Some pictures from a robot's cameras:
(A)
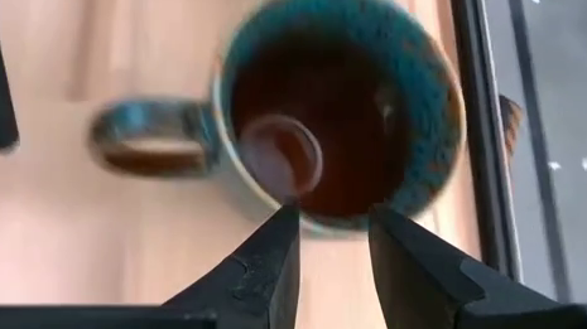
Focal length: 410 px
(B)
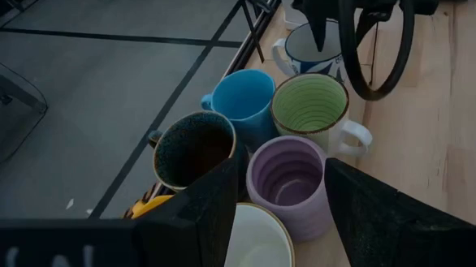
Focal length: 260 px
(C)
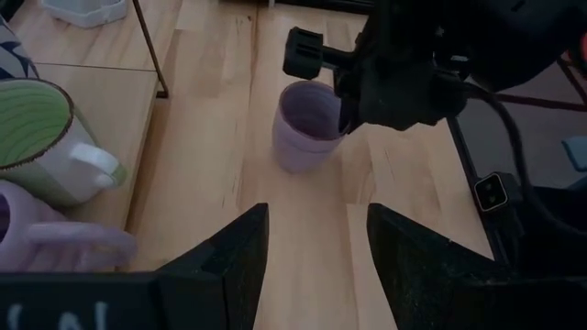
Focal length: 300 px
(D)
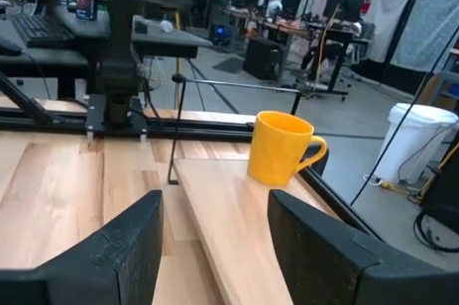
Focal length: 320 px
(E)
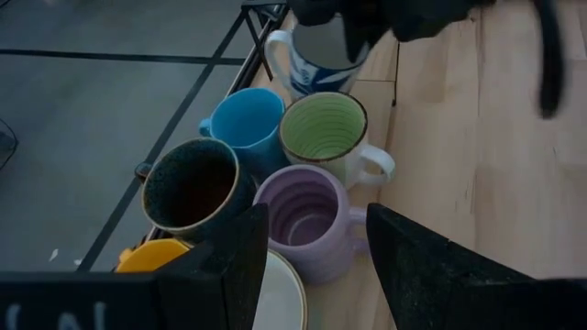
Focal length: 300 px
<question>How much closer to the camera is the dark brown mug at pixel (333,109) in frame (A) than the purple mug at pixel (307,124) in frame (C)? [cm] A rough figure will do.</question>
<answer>17 centimeters.</answer>
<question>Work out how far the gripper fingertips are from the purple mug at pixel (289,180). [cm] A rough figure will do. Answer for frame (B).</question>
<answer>21 centimeters.</answer>
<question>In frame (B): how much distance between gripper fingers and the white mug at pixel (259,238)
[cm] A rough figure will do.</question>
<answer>14 centimeters.</answer>
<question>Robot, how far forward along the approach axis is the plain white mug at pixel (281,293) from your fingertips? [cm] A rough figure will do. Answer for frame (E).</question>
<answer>7 centimeters.</answer>
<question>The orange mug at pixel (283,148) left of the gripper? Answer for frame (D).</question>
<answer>Nope.</answer>
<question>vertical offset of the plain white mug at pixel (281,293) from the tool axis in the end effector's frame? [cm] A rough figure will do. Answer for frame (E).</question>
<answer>10 centimeters down.</answer>
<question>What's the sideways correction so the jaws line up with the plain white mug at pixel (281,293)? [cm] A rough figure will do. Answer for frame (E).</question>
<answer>2 centimeters left.</answer>
